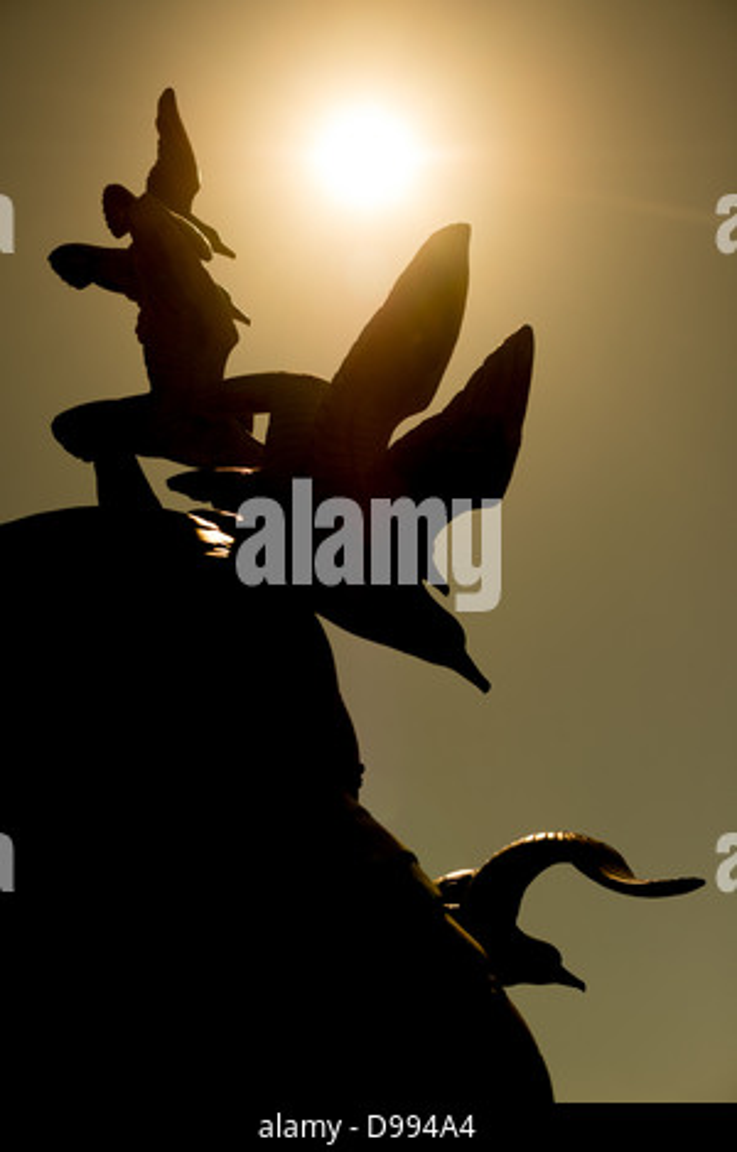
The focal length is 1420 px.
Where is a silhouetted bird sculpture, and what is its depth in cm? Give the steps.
Pixel: (367, 431)
Endpoints: (347, 627), (445, 229)
Apparent size = sqrt((445 - 347)^2 + (627 - 229)^2) = 410 px
True size: about 105.0 cm
Distance from the camera = focal length * true size / apparent size = 1420 * 105.0 / 410 = 363.7 cm
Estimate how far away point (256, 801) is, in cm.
332.5
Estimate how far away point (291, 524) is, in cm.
362.1
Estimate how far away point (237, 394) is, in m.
3.85
